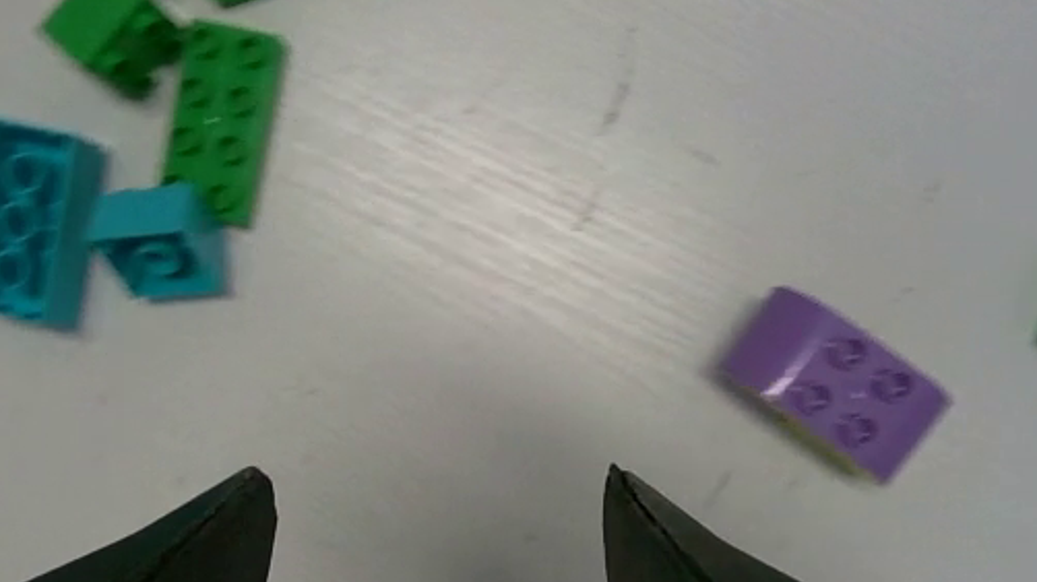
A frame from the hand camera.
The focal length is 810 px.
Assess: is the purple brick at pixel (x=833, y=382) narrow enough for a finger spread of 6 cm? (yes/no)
Yes

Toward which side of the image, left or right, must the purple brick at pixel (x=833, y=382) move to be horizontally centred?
left

